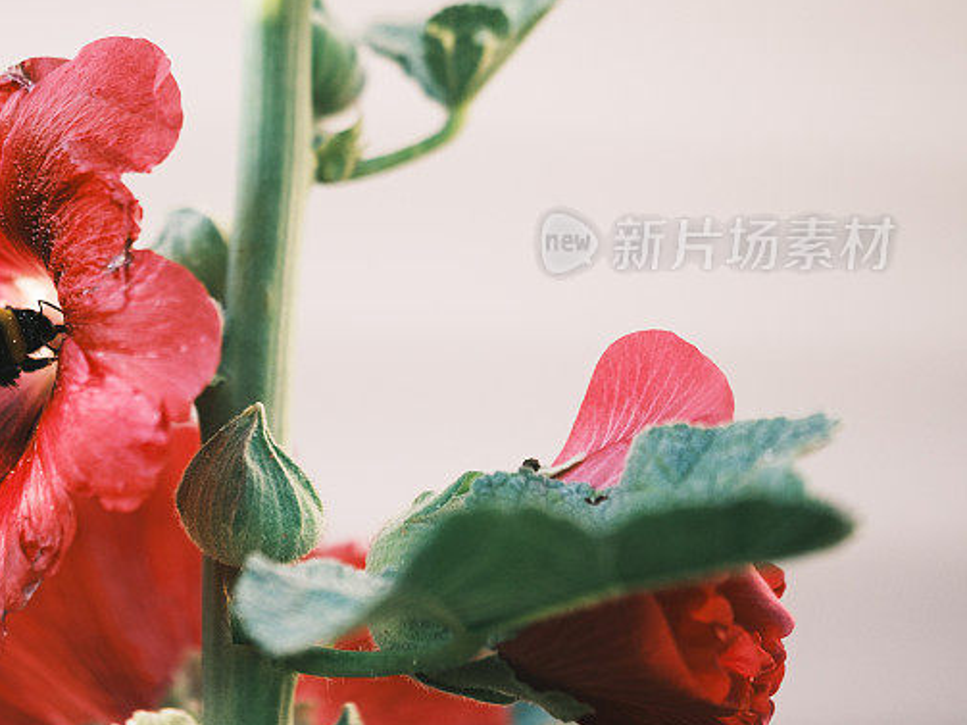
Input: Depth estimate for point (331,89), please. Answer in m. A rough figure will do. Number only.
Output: 0.28
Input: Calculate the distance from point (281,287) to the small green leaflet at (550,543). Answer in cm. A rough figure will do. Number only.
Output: 7
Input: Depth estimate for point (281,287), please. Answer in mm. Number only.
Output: 255
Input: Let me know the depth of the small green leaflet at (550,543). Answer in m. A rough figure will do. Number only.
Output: 0.19
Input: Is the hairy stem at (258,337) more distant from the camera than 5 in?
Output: Yes.
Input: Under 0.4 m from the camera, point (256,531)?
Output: Yes.
